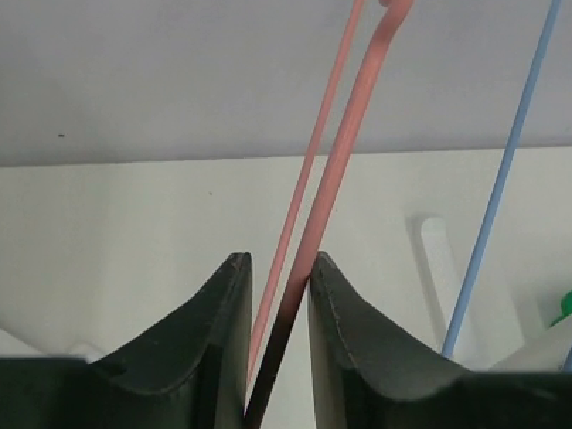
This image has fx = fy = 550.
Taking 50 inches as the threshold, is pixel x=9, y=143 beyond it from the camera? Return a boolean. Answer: false
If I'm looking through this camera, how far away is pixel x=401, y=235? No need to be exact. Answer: Somewhere near 24 inches.
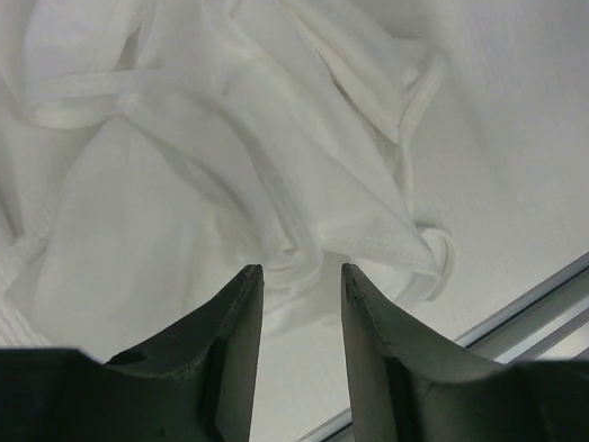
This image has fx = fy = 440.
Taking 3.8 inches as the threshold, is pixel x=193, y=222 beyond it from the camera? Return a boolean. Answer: true
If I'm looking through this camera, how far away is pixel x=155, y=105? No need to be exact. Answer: Somewhere near 7 inches.
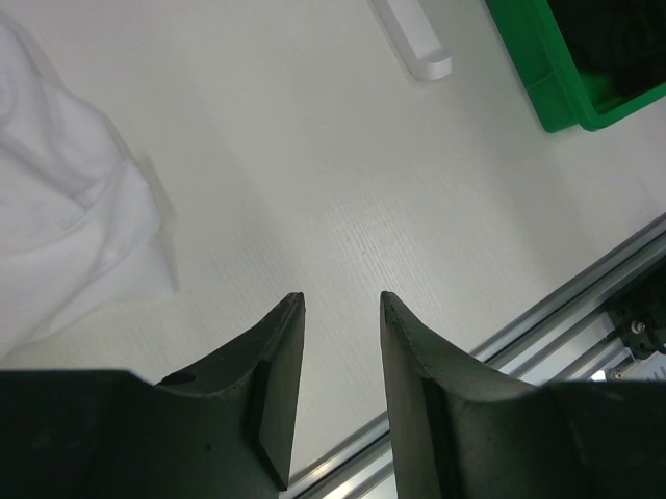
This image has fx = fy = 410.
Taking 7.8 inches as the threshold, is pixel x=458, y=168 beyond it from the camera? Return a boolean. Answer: true
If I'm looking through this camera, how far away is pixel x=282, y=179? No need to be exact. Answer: Somewhere near 13 inches.
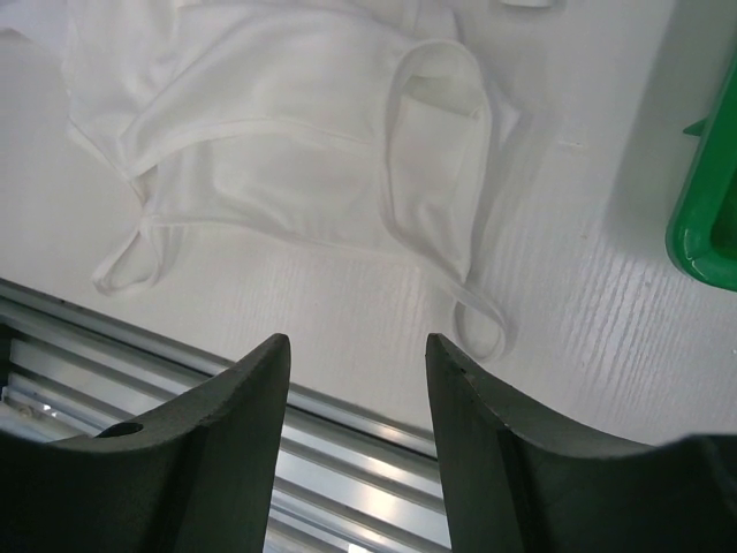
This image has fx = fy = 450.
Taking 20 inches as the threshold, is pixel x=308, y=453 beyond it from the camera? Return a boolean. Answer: false
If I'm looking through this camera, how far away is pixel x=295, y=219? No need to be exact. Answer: Somewhere near 11 inches.
